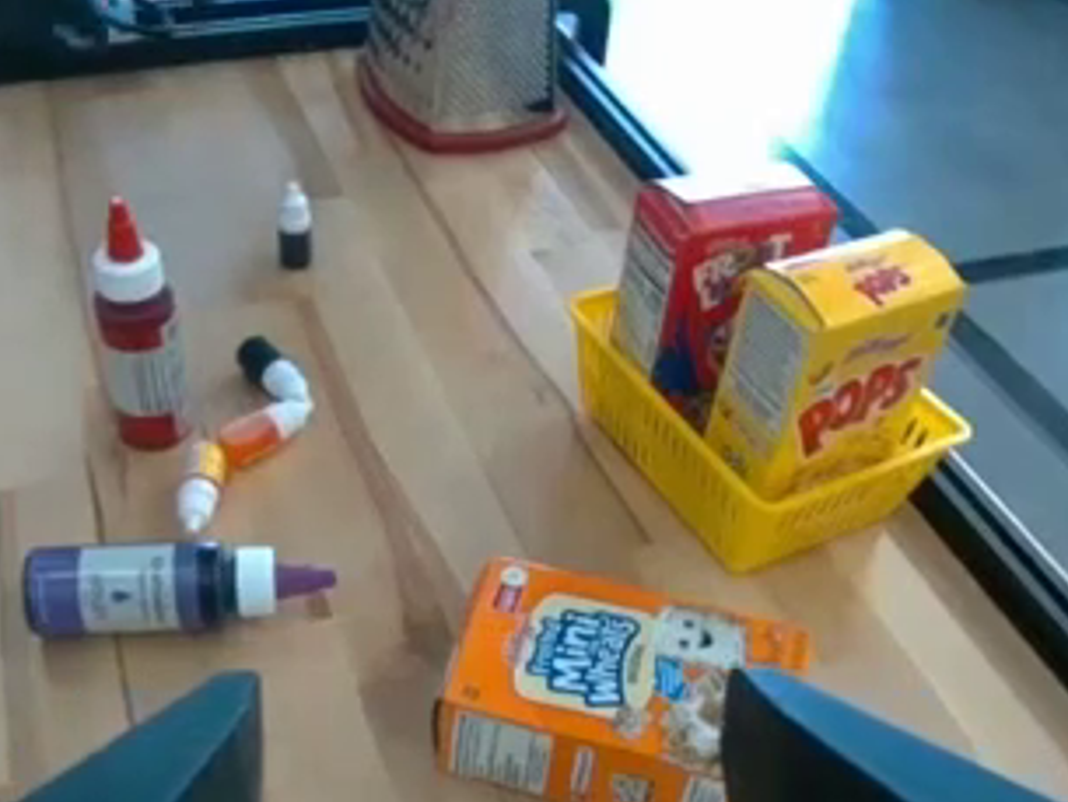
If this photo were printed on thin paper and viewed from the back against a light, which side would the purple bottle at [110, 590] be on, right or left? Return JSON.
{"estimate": "right"}
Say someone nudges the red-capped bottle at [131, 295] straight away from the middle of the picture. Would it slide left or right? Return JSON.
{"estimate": "left"}
